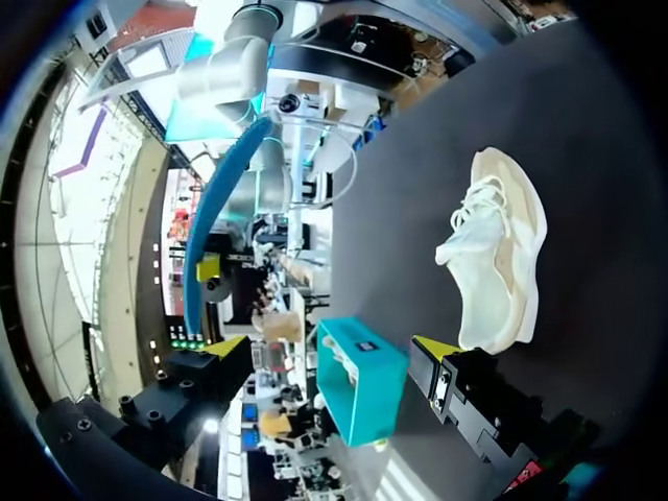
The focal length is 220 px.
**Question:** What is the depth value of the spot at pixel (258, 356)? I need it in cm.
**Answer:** 506.2

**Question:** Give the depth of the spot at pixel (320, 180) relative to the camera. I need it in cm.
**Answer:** 320.1

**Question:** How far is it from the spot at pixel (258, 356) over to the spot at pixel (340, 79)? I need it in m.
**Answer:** 5.813

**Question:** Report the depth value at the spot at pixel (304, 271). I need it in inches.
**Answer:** 128.9

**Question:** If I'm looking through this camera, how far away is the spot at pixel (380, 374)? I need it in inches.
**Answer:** 18.0

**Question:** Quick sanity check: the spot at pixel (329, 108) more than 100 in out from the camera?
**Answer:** nope

